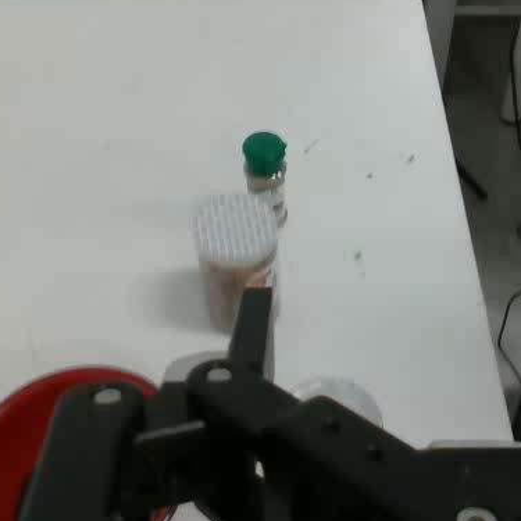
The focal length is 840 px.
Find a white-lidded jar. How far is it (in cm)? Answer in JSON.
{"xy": [235, 224], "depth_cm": 64.1}
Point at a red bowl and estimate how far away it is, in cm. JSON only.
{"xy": [2, 456], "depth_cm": 61.2}
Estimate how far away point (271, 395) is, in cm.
13.4
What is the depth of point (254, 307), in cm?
17.3
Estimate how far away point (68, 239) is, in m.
0.778
